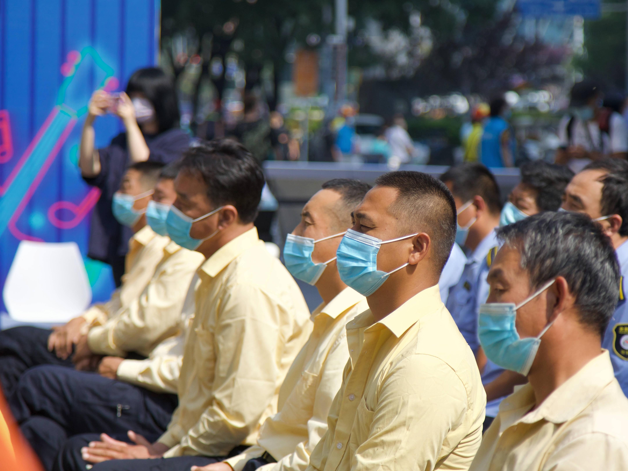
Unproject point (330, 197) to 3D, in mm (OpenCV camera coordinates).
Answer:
(66, -153, 3707)

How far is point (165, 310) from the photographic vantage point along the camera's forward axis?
185 inches

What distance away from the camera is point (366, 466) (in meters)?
2.40

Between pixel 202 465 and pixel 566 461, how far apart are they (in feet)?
6.24

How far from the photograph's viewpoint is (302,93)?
17.7 metres

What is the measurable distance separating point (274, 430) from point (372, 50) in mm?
23728

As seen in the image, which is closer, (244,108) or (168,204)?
(168,204)

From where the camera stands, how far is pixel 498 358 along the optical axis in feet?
7.51

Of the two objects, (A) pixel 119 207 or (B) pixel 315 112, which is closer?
(A) pixel 119 207

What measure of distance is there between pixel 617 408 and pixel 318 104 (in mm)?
22511

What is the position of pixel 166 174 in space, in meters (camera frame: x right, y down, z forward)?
(-0.82, -0.34, 5.26)

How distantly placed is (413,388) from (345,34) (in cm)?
1941

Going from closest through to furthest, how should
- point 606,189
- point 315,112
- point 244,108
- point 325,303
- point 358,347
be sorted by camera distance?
point 358,347 < point 325,303 < point 606,189 < point 244,108 < point 315,112

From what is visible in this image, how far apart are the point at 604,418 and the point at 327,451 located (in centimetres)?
100

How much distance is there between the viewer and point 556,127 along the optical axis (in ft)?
92.5

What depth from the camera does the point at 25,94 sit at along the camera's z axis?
22.7ft

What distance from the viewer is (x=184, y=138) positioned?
6.57 m

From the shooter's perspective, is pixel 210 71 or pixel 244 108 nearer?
pixel 244 108

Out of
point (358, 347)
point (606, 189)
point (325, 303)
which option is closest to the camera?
point (358, 347)

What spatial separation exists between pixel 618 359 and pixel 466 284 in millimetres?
1370

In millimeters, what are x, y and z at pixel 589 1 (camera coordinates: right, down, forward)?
(7355, -6255, 24398)

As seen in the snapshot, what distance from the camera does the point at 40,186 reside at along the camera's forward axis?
6950 mm

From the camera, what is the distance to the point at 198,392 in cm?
382
